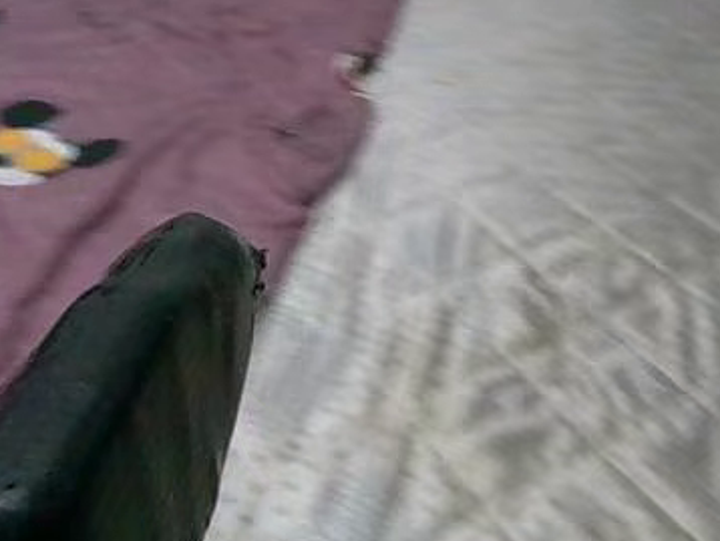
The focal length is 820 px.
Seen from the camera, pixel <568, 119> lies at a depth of 87 cm.
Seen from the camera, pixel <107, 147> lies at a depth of 74 cm.
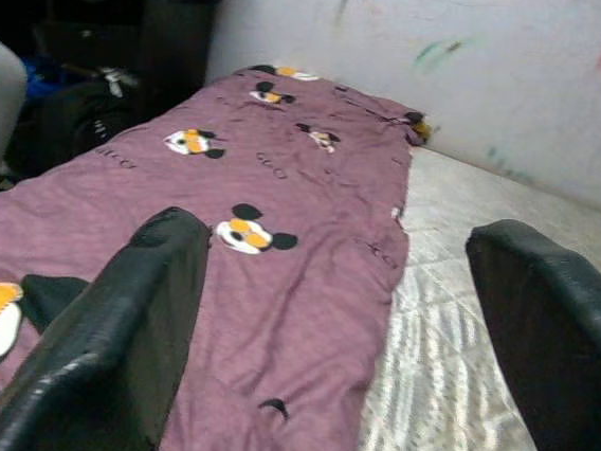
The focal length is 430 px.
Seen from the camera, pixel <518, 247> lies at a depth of 8 cm.
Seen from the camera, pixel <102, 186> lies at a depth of 72 cm.
